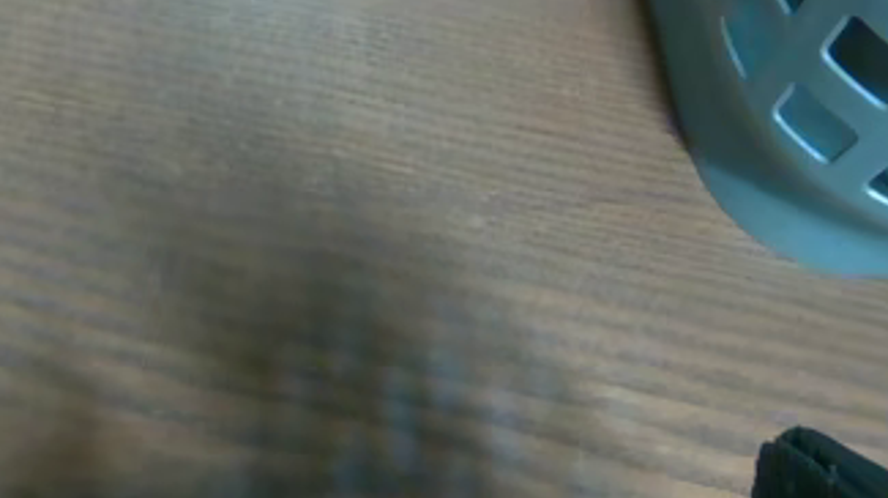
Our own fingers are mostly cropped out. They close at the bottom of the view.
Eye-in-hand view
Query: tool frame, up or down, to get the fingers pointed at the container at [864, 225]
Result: Move down.
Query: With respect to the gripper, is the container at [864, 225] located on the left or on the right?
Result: My answer: right.
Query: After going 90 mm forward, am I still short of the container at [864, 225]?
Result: Yes.
